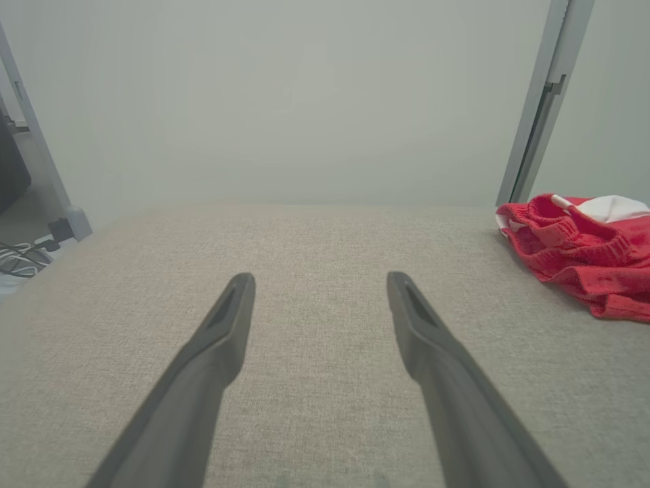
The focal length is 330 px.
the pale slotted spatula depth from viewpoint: not visible
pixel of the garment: column 631, row 271
